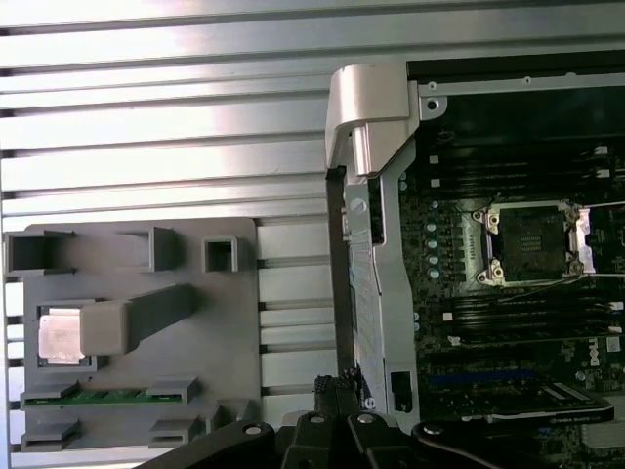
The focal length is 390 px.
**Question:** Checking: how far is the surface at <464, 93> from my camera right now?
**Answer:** 20cm

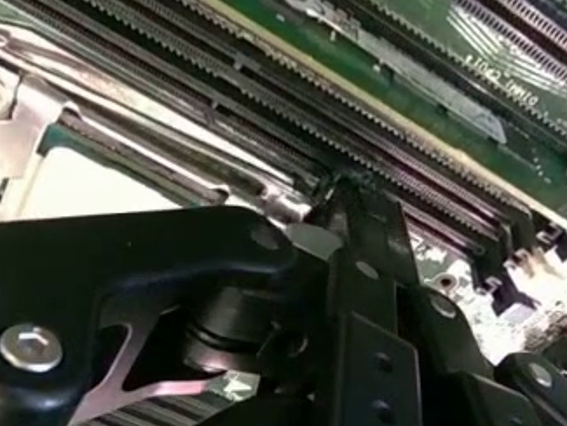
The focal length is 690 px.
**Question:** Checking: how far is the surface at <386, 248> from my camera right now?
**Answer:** 13cm

